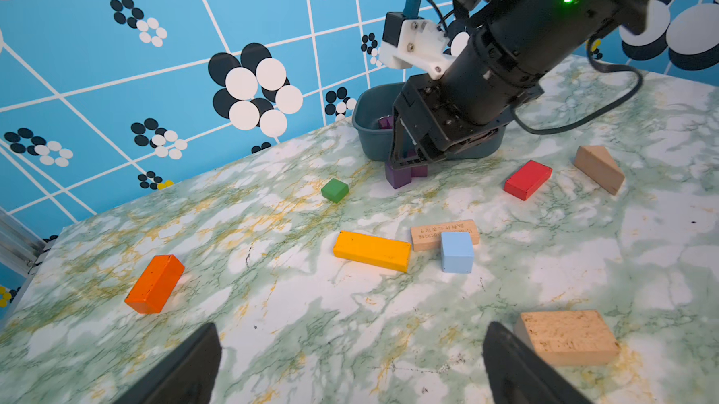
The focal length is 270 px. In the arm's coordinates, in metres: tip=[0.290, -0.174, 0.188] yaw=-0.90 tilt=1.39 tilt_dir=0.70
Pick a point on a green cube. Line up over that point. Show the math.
Green cube: pixel (335, 189)
Where the gripper would land: below the picture
Offset right in the picture ≈ -0.040 m
Offset up in the picture ≈ 0.274 m
Picture right, in the arm's axes = (cos(yaw), sin(yaw)) = (cos(-0.90), sin(-0.90)) = (0.622, -0.783)
Picture up, in the arm's axes = (-sin(yaw), cos(yaw)) = (0.783, 0.622)
Move = offset right · picture right + offset up · picture up = -0.040 · (0.622, -0.783) + 0.274 · (0.783, 0.622) = (0.190, 0.202) m
Target = tip + move = (0.290, -0.174) + (0.190, 0.202) = (0.480, 0.028) m
Length of the move = √(0.190² + 0.202²) = 0.277 m
Already lined up (within 0.02 m)? 0.277 ≥ 0.02, so no
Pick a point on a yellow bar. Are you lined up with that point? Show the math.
Yellow bar: pixel (371, 250)
Where the gripper would land: below the picture
Offset right in the picture ≈ 0.005 m
Offset up in the picture ≈ 0.164 m
Picture right, in the arm's axes = (cos(yaw), sin(yaw)) = (cos(-0.90), sin(-0.90)) = (0.622, -0.783)
Picture up, in the arm's axes = (-sin(yaw), cos(yaw)) = (0.783, 0.622)
Move = offset right · picture right + offset up · picture up = 0.005 · (0.622, -0.783) + 0.164 · (0.783, 0.622) = (0.132, 0.098) m
Target = tip + move = (0.290, -0.174) + (0.132, 0.098) = (0.422, -0.076) m
Length of the move = √(0.132² + 0.098²) = 0.164 m
Lined up (within 0.02 m)? 0.164 ≥ 0.02, so no
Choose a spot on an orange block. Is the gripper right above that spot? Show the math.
Orange block: pixel (154, 283)
Where the gripper would land: below the picture
Offset right in the picture ≈ -0.258 m
Offset up in the picture ≈ 0.145 m
Picture right, in the arm's axes = (cos(yaw), sin(yaw)) = (cos(-0.90), sin(-0.90)) = (0.622, -0.783)
Picture up, in the arm's axes = (-sin(yaw), cos(yaw)) = (0.783, 0.622)
Move = offset right · picture right + offset up · picture up = -0.258 · (0.622, -0.783) + 0.145 · (0.783, 0.622) = (-0.047, 0.292) m
Target = tip + move = (0.290, -0.174) + (-0.047, 0.292) = (0.243, 0.118) m
Length of the move = √((-0.047)² + 0.292²) = 0.296 m
Lined up (within 0.02 m)? 0.296 ≥ 0.02, so no
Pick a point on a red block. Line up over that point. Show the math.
Red block: pixel (527, 180)
Where the gripper would land: below the picture
Offset right in the picture ≈ 0.216 m
Offset up in the picture ≈ 0.237 m
Picture right, in the arm's axes = (cos(yaw), sin(yaw)) = (cos(-0.90), sin(-0.90)) = (0.622, -0.783)
Picture up, in the arm's axes = (-sin(yaw), cos(yaw)) = (0.783, 0.622)
Move = offset right · picture right + offset up · picture up = 0.216 · (0.622, -0.783) + 0.237 · (0.783, 0.622) = (0.320, -0.022) m
Target = tip + move = (0.290, -0.174) + (0.320, -0.022) = (0.610, -0.196) m
Length of the move = √(0.320² + (-0.022)²) = 0.321 m
Already lined up (within 0.02 m)? 0.321 ≥ 0.02, so no
